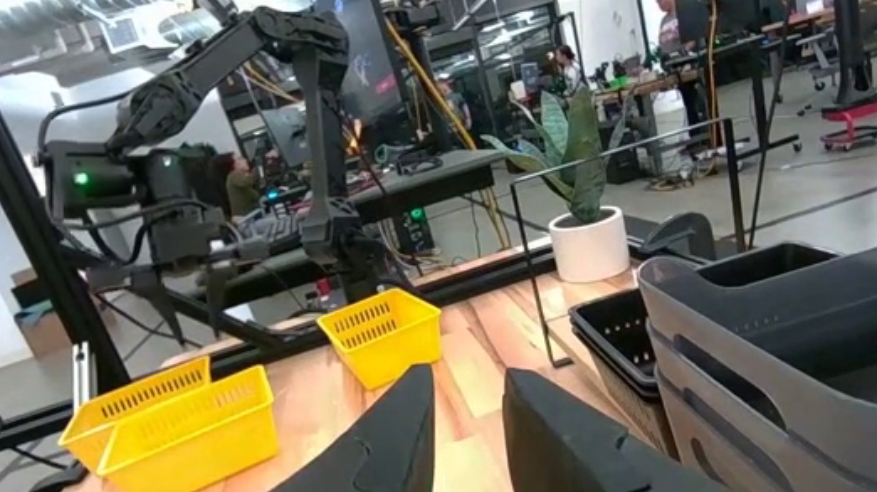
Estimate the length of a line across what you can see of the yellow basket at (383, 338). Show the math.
Actual span ~ 11.9 cm
Edges: (339, 357), (438, 311)
Span in pixels = sqrt((438 - 339)**2 + (357 - 311)**2) = 109 px
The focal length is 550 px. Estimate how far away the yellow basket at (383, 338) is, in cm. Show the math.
Distance = focal length * actual span / span in pixels = 550 * 11.9 / 109 = 60.0 cm
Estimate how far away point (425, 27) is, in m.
1.388
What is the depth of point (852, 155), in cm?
348.3
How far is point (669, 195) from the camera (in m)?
3.526
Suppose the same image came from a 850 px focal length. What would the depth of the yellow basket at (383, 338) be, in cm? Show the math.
Distance = focal length * actual span / span in pixels = 850 * 11.9 / 109 = 92.8 cm
